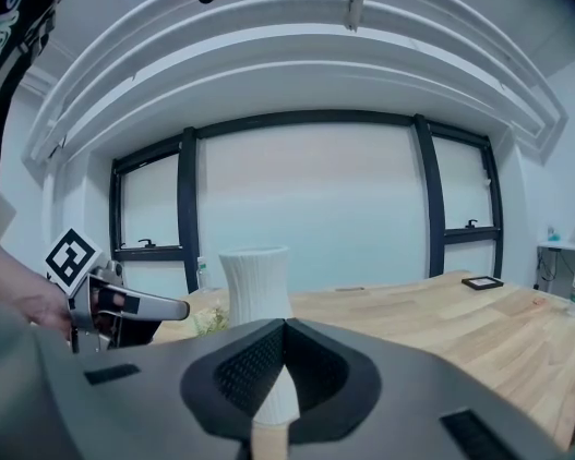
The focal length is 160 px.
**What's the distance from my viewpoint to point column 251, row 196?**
103.2 centimetres.

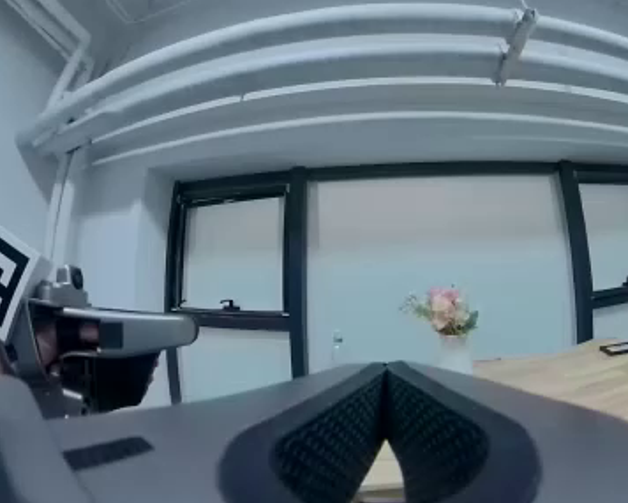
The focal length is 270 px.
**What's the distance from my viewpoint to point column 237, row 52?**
92.3 centimetres.

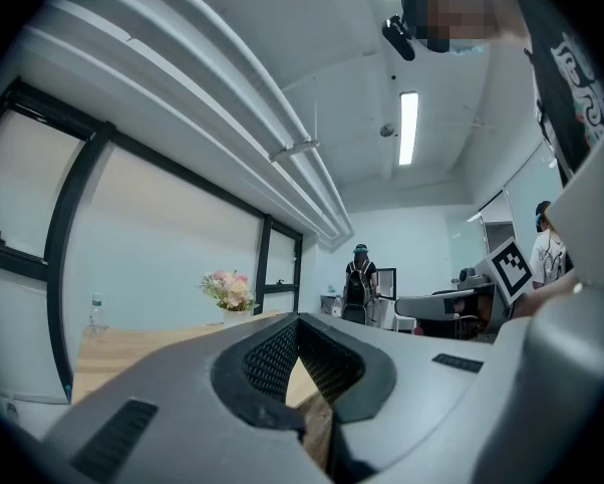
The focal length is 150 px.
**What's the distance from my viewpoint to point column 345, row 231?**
290.4 centimetres.

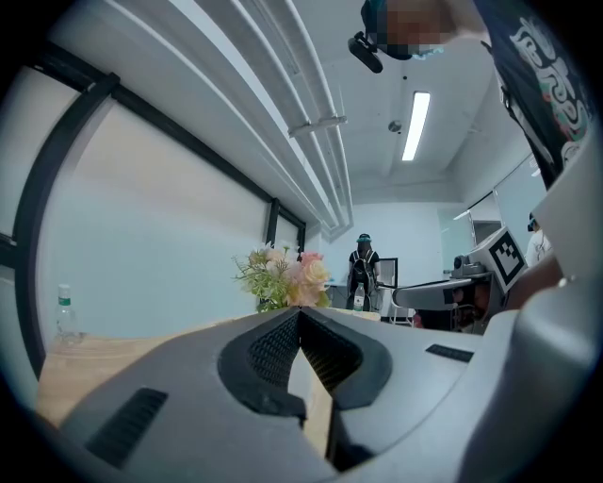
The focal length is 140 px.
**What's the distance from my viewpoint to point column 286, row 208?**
180.5 centimetres.

